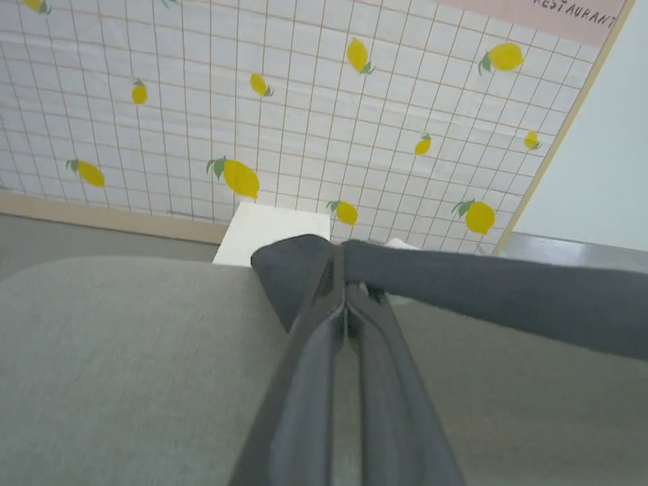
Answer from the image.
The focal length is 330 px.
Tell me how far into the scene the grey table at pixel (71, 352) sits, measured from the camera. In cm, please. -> 22.3
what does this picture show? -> a gripper reaches over a grey surface toward a dark grey strip-like item, with a lemon-patterned grid panel behind it.
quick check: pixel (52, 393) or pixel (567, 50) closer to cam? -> pixel (52, 393)
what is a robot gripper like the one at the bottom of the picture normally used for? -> it's used for grabbing, holding and moving objects.
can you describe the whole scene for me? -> two dark gripper fingers point forward over a grey surface, with a long dark grey strip-like item running off to the right and something flat and white behind it. at the back is a white panel with a grid of thin lines and yellow lemons with green leaves. a pinkish band at the top right has the word "restaurant" on it, and the area beyond the panel is pale and plain.
